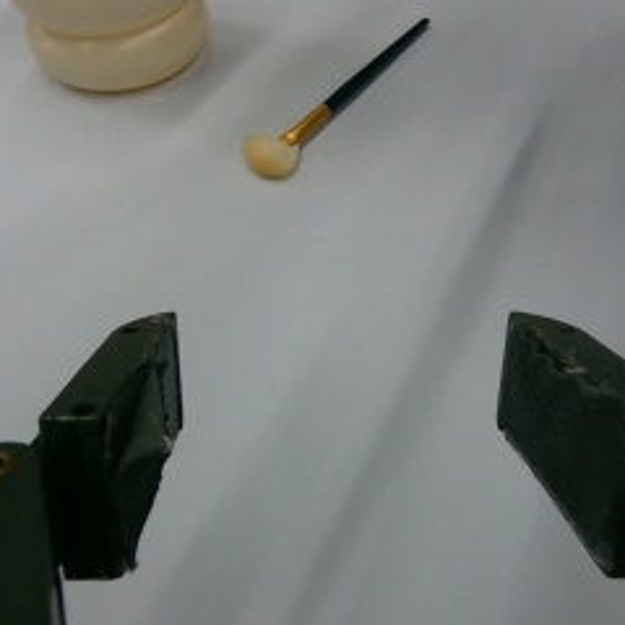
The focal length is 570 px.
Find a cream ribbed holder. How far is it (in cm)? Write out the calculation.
Location: (108, 45)
Opposite edges: (29, 45), (201, 45)
Size in pixels = 201 - 29 = 172 px
Real size ≈ 9.3 cm
Depth = focal length * real size / size in pixels = 570 * 9.3 / 172 = 30.8 cm
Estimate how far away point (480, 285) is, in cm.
23.4
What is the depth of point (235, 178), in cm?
27.6
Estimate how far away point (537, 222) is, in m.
0.254
